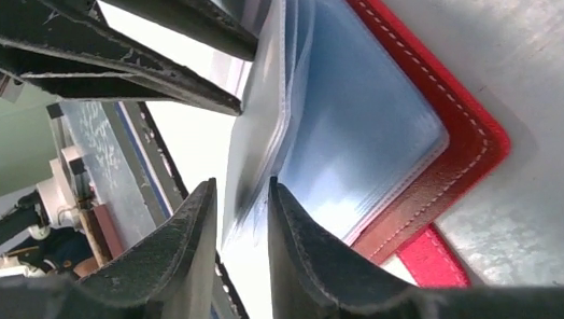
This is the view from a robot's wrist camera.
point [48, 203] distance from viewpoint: 105.3 cm
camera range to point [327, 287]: 7.2 cm
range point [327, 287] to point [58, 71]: 13.2 cm
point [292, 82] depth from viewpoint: 13.2 cm
